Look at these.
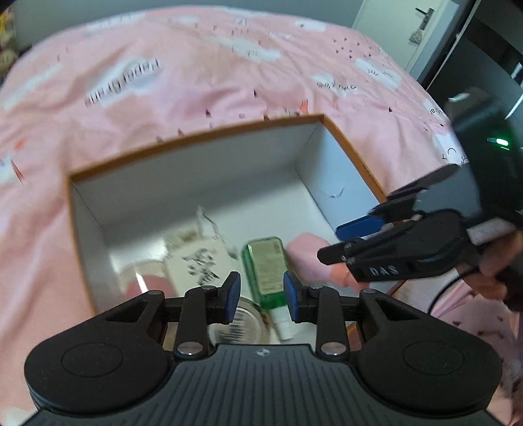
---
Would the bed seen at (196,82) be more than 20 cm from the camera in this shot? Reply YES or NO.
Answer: YES
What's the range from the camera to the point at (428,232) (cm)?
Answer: 11.9 cm.
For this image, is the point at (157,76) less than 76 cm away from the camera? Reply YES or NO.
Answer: YES
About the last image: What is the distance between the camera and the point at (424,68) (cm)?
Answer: I'd say 142.7 cm.
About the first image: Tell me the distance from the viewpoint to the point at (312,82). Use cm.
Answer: Roughly 54.3 cm.
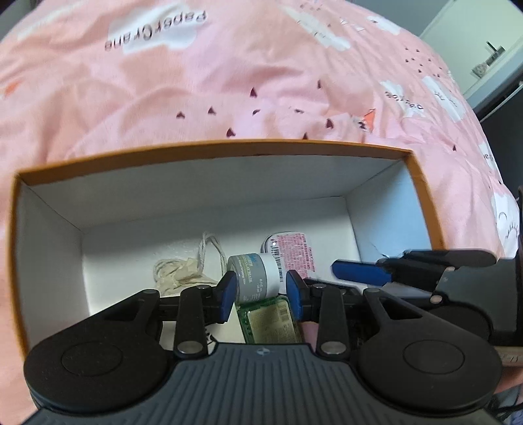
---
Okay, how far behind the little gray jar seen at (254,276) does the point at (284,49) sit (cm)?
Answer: Looks like 13.4 cm.
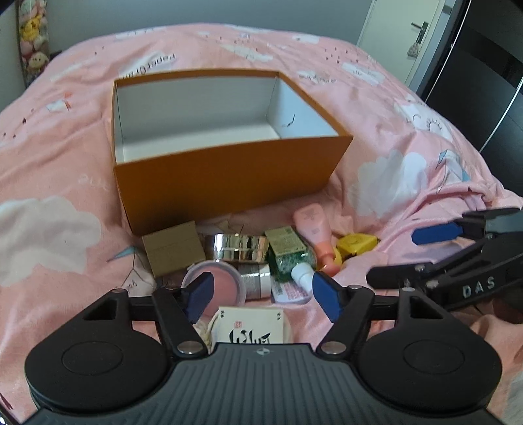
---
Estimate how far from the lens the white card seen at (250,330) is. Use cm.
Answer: 18.9 cm or so.
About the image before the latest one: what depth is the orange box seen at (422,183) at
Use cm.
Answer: It's about 18.3 cm away.
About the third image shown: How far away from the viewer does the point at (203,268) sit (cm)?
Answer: Its depth is about 22.8 cm.
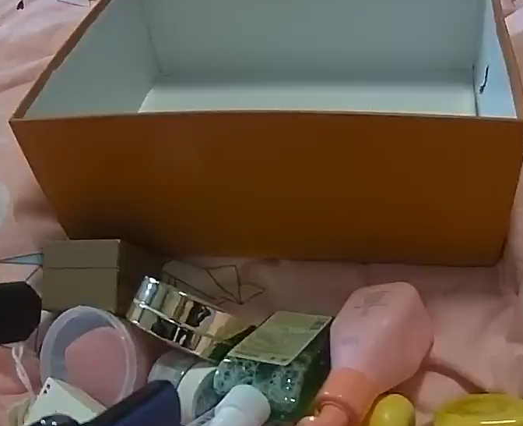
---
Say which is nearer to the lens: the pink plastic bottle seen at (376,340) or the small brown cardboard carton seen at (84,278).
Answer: The pink plastic bottle is nearer the lens.
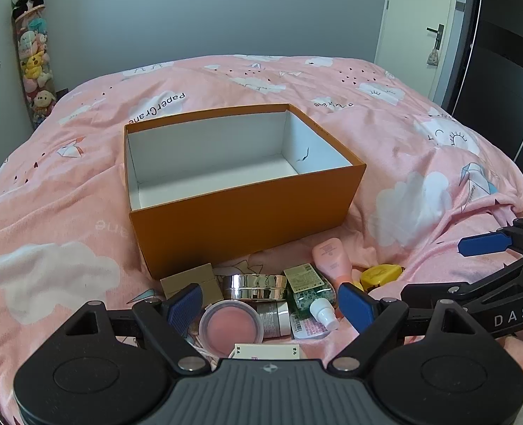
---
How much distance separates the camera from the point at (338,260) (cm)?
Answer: Roughly 30.5 cm.
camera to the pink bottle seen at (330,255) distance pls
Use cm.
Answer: Roughly 31.3 cm from the viewpoint.
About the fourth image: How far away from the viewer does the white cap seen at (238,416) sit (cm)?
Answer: Approximately 25.5 cm.
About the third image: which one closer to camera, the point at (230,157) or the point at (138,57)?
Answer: The point at (230,157) sits closer.
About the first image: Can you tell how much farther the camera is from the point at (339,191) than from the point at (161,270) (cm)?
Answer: Estimated 7.8 cm.
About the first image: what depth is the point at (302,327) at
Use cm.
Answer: It's about 25.3 cm away.
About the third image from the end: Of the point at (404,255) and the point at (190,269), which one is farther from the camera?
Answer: That would be the point at (404,255).
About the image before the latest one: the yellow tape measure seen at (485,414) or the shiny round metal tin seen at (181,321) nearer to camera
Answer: The yellow tape measure.
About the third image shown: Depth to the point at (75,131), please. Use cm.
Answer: Its depth is about 29.4 cm.
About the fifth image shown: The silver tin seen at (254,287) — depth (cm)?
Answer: The camera is 27.1 cm from the silver tin seen at (254,287).
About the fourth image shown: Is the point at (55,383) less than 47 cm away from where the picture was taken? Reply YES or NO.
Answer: YES
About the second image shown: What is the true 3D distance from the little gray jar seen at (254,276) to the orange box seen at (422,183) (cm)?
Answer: It's about 16.8 cm.
